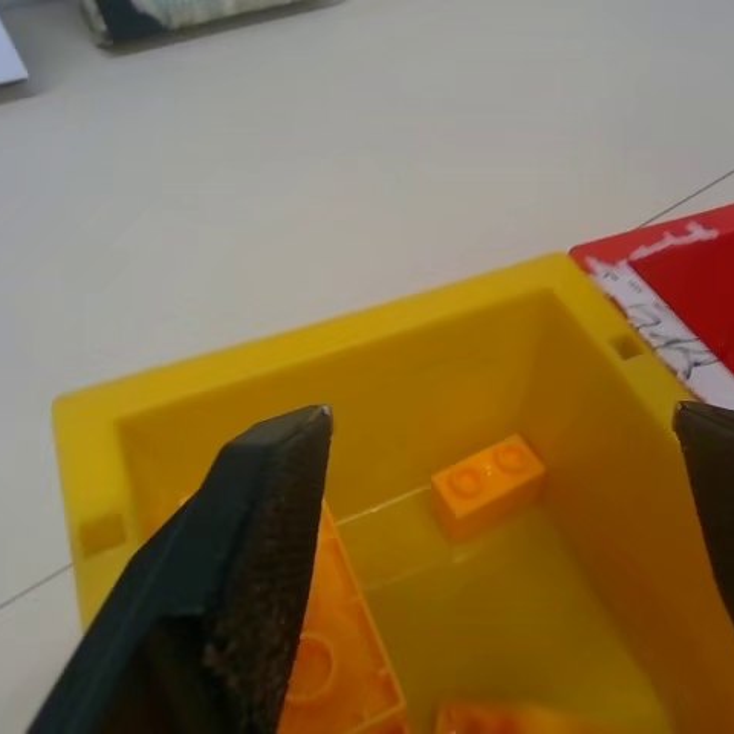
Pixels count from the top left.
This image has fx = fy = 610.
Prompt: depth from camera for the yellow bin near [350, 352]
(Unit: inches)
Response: Somewhere near 5.2 in.

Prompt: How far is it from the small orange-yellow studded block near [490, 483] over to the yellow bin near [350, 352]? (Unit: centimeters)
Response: Around 6.6 cm, point to point.

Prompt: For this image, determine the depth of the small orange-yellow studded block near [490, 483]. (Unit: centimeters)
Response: The small orange-yellow studded block near [490, 483] sits about 17.5 cm away.

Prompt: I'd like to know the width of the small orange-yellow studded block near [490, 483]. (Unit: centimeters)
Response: The small orange-yellow studded block near [490, 483]: about 2.0 cm.

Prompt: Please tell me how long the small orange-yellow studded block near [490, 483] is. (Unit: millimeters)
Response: Estimated 34 mm.

